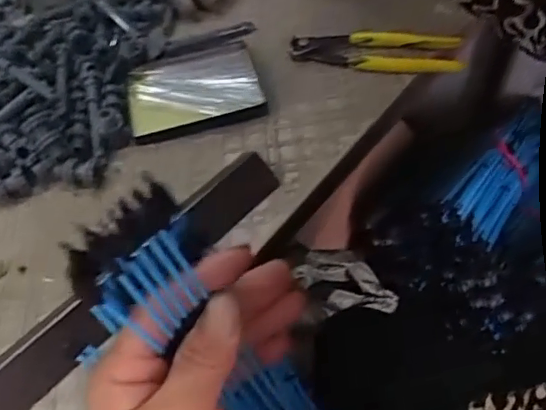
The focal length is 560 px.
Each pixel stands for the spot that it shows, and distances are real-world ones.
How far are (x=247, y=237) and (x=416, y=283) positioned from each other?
605 millimetres

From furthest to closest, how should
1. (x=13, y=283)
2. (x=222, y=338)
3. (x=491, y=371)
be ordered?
(x=491, y=371) → (x=13, y=283) → (x=222, y=338)

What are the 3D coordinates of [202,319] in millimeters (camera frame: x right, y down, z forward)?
(-29, 48, 234)

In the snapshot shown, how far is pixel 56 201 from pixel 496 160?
62.6 cm

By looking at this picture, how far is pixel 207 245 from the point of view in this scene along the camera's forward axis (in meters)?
0.452

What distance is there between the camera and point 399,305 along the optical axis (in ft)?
3.387

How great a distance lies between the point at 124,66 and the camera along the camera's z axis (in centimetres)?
55.3

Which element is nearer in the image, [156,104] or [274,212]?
[274,212]

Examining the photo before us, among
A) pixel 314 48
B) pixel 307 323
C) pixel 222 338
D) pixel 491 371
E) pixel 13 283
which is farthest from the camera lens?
pixel 307 323

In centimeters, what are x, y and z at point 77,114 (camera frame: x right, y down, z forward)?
(-18.0, -8.3, 51.3)

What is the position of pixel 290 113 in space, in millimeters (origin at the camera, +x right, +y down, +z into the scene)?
(16, -85, 518)

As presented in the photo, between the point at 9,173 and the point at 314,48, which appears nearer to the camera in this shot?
the point at 9,173

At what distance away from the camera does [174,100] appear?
537 mm

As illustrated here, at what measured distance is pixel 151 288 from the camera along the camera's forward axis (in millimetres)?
218

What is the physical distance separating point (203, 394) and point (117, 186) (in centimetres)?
31.1

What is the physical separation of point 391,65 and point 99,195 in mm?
296

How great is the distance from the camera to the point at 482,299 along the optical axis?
847 millimetres

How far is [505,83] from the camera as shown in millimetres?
912

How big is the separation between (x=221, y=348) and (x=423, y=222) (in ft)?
2.125

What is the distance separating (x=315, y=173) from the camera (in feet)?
1.562

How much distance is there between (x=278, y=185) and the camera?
0.472 metres

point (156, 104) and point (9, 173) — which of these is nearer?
point (9, 173)

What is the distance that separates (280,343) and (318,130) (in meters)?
0.276
